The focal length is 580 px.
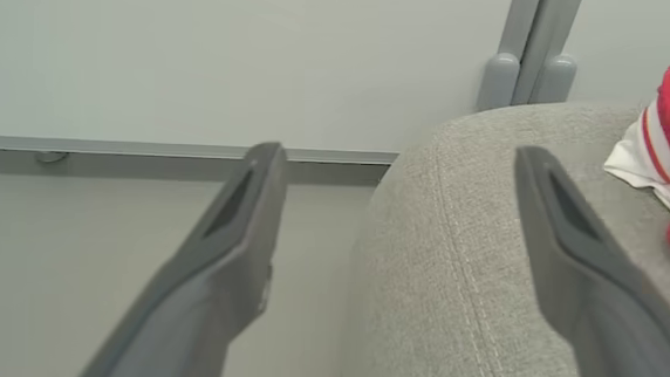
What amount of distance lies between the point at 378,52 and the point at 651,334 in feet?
1.894

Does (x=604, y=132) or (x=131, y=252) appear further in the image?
(x=131, y=252)

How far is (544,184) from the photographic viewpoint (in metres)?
0.094

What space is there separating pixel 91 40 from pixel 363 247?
0.399 meters

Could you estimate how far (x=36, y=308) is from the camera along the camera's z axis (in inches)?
24.55

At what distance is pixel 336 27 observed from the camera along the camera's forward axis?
59.9 cm

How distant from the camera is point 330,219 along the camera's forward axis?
28.99 inches

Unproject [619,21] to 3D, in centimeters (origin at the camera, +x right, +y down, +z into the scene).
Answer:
(31.6, -18.3, 59.8)

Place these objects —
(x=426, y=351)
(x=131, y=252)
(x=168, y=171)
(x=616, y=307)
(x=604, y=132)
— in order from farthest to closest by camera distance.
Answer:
(x=168, y=171)
(x=131, y=252)
(x=604, y=132)
(x=426, y=351)
(x=616, y=307)

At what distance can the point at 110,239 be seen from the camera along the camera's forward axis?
692 mm

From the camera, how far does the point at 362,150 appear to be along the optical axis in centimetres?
71.9

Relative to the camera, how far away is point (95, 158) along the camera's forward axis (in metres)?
0.790

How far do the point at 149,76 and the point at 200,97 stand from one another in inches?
2.34

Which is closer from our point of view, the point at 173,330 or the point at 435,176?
the point at 173,330

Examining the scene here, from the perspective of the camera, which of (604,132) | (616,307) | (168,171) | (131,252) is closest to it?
(616,307)

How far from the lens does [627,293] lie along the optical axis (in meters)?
0.074

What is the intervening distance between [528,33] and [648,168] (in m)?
0.356

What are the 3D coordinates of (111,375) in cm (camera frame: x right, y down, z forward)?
(-2.5, 2.1, 6.9)

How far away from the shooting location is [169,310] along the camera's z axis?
7.8cm

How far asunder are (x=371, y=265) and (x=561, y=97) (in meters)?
0.410

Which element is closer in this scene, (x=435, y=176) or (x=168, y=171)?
(x=435, y=176)

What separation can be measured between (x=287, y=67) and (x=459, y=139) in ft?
1.050

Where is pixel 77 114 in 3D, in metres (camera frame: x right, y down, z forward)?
(-0.293, -0.086, 0.671)
